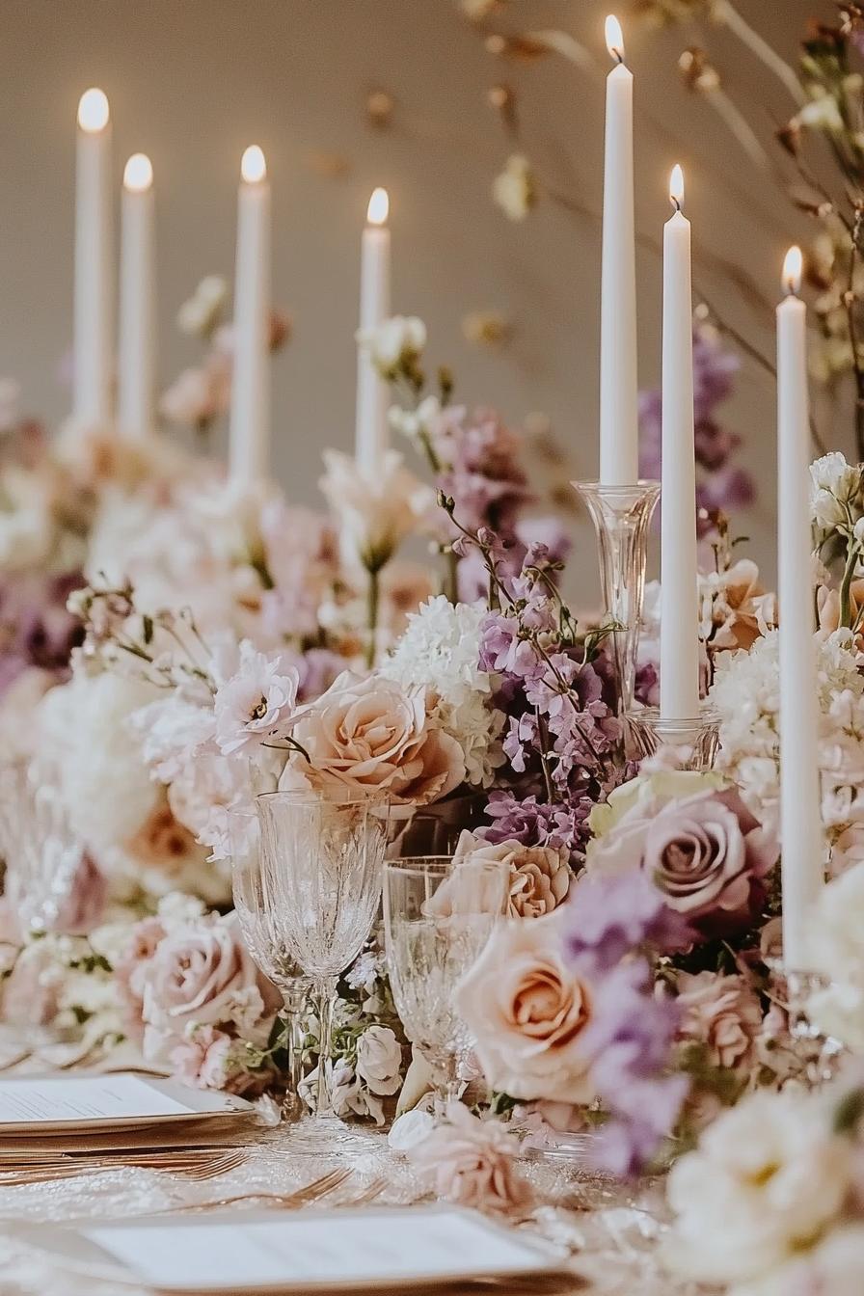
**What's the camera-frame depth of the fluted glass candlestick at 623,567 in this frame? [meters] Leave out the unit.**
1.267

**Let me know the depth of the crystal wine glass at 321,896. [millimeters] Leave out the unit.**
1238

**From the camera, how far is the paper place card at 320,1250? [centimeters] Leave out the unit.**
101.9

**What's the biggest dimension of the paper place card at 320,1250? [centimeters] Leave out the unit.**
18.9

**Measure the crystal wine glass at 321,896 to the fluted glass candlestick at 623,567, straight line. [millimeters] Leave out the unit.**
228

